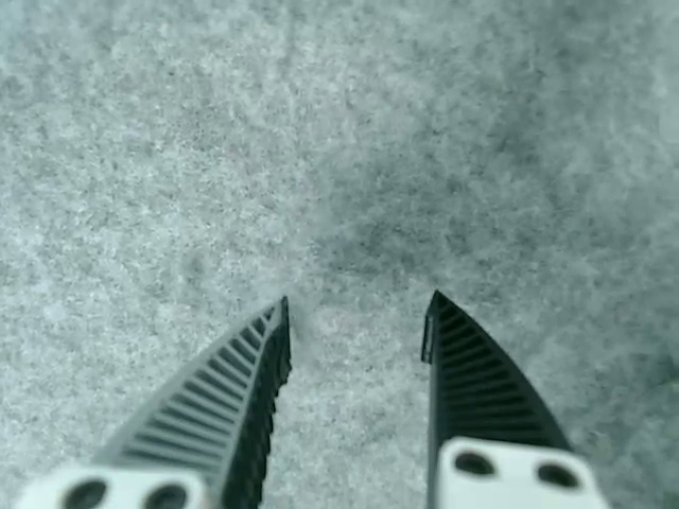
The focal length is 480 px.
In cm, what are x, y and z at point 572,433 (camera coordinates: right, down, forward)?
(8.0, 6.0, 16.4)

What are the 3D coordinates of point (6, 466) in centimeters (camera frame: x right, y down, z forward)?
(-11.9, 7.5, 17.1)

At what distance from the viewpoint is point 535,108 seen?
13.9cm

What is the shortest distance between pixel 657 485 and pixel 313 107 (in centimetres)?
17.6

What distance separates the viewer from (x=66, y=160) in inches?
5.78

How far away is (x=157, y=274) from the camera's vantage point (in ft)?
0.508

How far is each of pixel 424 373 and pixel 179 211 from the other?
0.313 feet

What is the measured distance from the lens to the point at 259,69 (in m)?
0.137

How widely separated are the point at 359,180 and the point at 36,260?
0.349 ft

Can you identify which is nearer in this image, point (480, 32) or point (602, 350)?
point (480, 32)

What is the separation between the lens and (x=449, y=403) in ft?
0.297

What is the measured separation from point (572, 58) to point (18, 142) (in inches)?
6.49

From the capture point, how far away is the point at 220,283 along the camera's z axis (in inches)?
6.09

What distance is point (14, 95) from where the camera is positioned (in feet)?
0.466

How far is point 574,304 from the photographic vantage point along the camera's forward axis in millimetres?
153

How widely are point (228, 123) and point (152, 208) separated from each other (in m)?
0.036

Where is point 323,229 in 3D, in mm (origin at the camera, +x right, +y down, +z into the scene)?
(-5, -9, 150)

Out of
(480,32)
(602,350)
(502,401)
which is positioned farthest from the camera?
(602,350)

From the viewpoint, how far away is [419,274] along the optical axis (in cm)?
15.2

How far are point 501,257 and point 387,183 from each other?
0.139ft

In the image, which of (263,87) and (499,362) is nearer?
(499,362)

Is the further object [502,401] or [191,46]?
[191,46]

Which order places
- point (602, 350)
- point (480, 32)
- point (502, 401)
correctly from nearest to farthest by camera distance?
point (502, 401)
point (480, 32)
point (602, 350)
